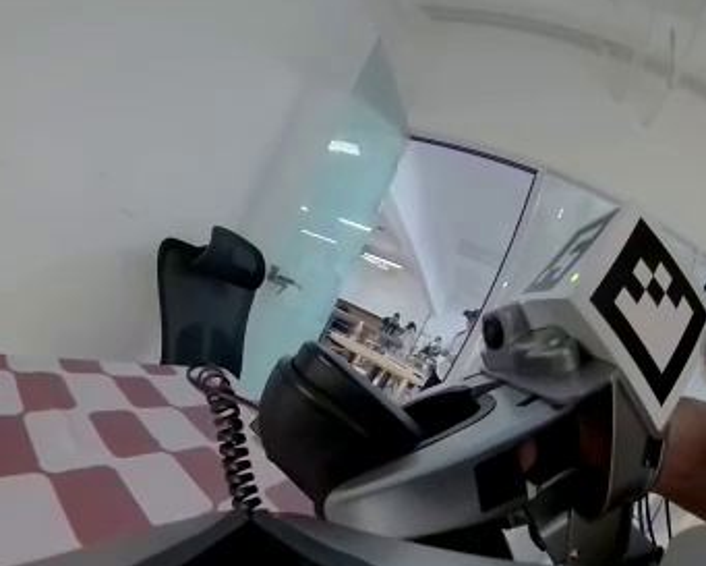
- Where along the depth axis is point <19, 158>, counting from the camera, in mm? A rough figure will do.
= 491
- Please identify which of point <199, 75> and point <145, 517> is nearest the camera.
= point <145, 517>
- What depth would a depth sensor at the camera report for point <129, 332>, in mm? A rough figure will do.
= 905
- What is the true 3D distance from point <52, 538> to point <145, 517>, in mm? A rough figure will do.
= 81
